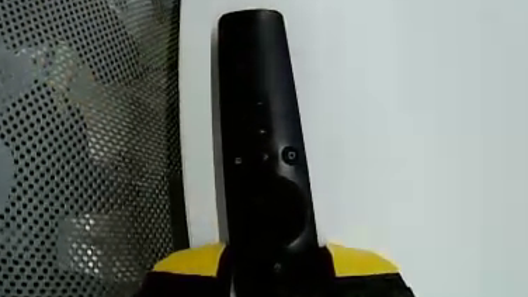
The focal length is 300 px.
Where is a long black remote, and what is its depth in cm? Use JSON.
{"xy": [280, 259], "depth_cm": 11.1}
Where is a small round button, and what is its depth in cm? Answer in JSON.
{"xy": [292, 155], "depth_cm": 12.9}
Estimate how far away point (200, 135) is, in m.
0.15
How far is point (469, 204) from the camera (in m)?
0.13
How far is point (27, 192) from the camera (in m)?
0.09
